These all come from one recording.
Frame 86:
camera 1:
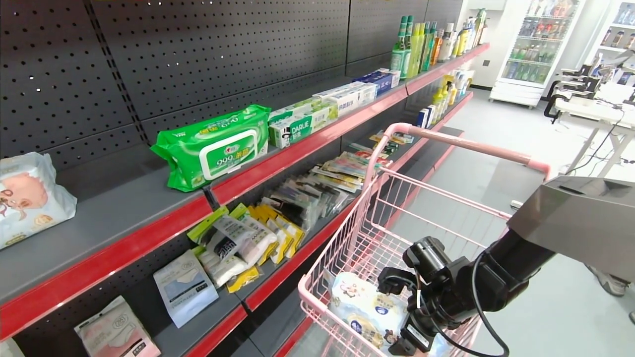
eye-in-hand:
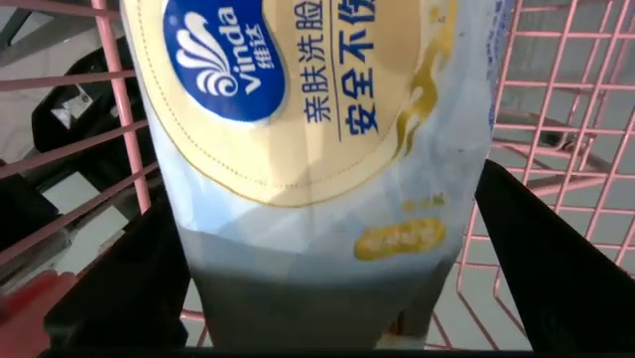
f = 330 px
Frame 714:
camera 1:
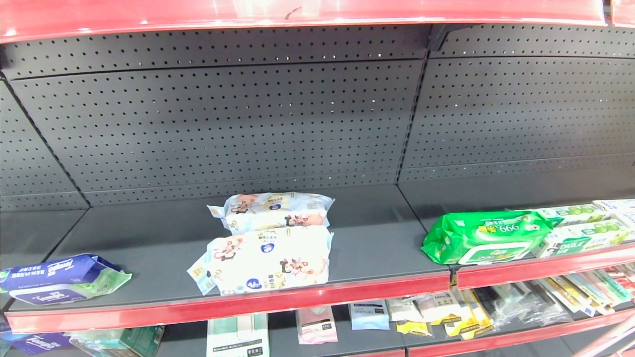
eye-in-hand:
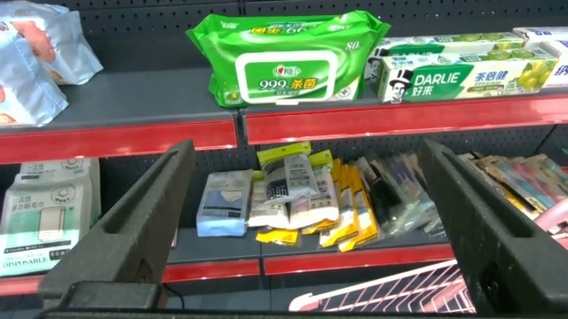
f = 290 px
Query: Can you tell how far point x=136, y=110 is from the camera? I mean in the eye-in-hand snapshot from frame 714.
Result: Looks like 382 mm.
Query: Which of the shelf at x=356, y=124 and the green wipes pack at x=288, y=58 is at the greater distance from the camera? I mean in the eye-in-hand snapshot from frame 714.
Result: The shelf is more distant.
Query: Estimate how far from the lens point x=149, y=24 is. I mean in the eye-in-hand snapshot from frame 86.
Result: It's 53 mm away.
